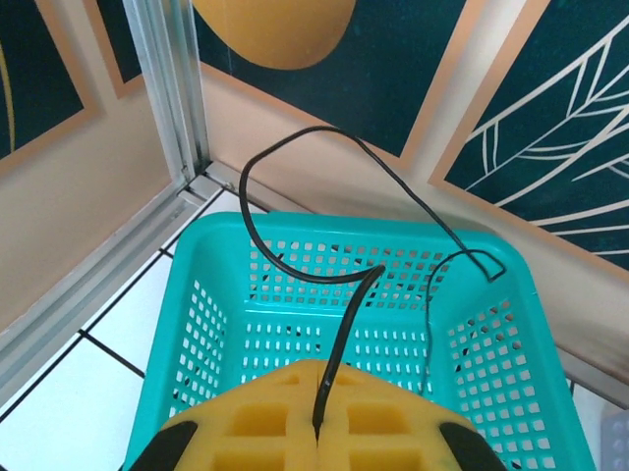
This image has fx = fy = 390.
I'd like the distance from the camera to the spot at pixel (68, 372). [inches] -> 12.5 inches
What's the z-distance of the spot at pixel (282, 151) from the camera, in inches? -> 16.0 inches
Which lies at the greater depth: the spot at pixel (112, 183) or the spot at pixel (121, 15)? -> the spot at pixel (112, 183)
what depth is the spot at pixel (497, 442) at
[inches] -> 11.0 inches
Estimate depth: the spot at pixel (557, 291). [inches] -> 13.7 inches
Checking: how far is the spot at pixel (340, 156) from the spot at pixel (497, 442), in inches? -> 10.5 inches
Estimate how far the spot at pixel (282, 151) lies from the spot at pixel (68, 372) in the physical scene. [inches] -> 11.0 inches
